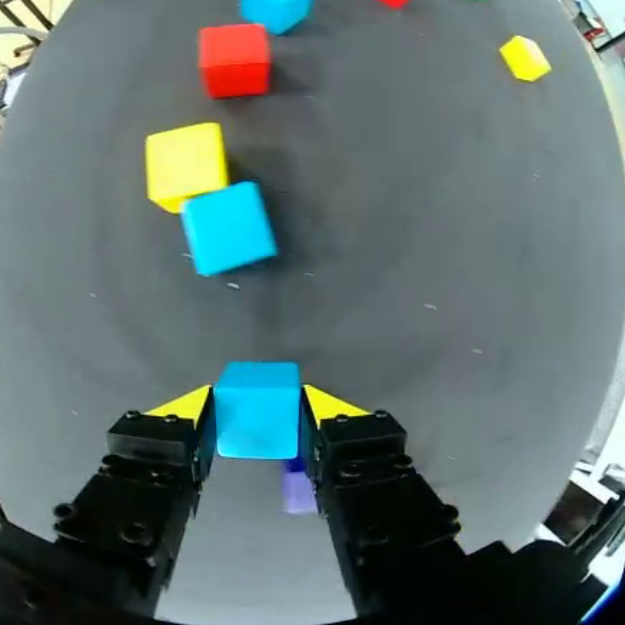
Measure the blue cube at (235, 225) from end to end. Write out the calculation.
Physical size ≈ 3.1 cm
Endpoints: (188, 241), (266, 216)
Size in pixels = √((266 - 188)² + (241 - 216)²) = 82 px
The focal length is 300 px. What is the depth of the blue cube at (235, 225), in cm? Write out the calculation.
Distance = focal length · physical size / size in pixels = 300 · 3.1 / 82 = 11.3 cm
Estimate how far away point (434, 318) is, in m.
0.15
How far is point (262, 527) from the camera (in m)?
0.15
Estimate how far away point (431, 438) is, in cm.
15.3
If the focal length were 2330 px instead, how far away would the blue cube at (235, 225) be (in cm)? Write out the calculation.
Distance = focal length · physical size / size in pixels = 2330 · 3.1 / 82 = 88.1 cm
